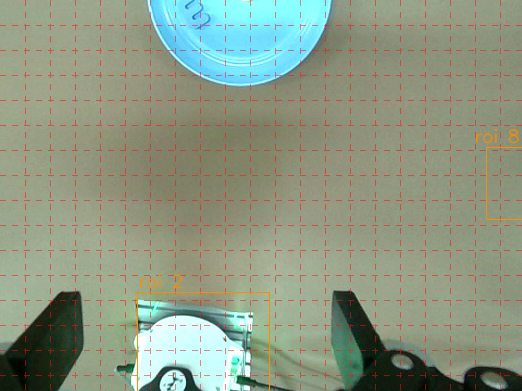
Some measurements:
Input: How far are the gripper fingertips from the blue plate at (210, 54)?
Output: It's 14 in.
